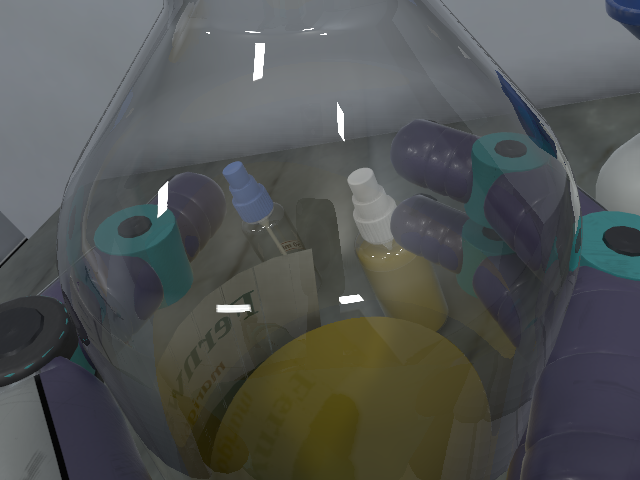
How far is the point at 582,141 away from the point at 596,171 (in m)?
0.038

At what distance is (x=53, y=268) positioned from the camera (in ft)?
1.793

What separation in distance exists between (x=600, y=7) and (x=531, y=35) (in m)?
0.048

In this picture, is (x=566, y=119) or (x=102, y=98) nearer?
(x=566, y=119)

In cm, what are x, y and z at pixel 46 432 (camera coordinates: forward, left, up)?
(6.4, 3.4, -2.4)

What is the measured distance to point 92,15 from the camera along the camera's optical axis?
520 mm

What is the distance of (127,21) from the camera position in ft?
1.677

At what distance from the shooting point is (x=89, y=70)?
1.885 ft

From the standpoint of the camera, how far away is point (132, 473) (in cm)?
6.4

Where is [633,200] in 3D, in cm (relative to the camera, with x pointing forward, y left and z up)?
(17.6, -10.8, 1.4)

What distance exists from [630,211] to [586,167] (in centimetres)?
19.1

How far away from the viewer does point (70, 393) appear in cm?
7.0

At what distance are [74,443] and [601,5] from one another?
1.412 feet

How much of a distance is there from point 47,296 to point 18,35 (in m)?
0.615

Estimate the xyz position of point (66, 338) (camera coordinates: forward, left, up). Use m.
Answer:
(0.078, 0.039, -0.015)

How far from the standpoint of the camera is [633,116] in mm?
370

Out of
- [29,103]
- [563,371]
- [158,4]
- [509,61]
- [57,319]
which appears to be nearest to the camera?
[563,371]

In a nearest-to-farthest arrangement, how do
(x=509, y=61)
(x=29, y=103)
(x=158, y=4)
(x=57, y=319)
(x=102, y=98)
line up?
(x=57, y=319) < (x=509, y=61) < (x=158, y=4) < (x=102, y=98) < (x=29, y=103)

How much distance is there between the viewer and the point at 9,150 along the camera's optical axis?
2.410 ft

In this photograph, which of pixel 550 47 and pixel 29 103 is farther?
pixel 29 103

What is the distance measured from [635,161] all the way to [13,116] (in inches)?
28.69

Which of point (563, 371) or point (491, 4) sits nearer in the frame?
point (563, 371)

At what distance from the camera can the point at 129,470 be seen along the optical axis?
6.4 cm
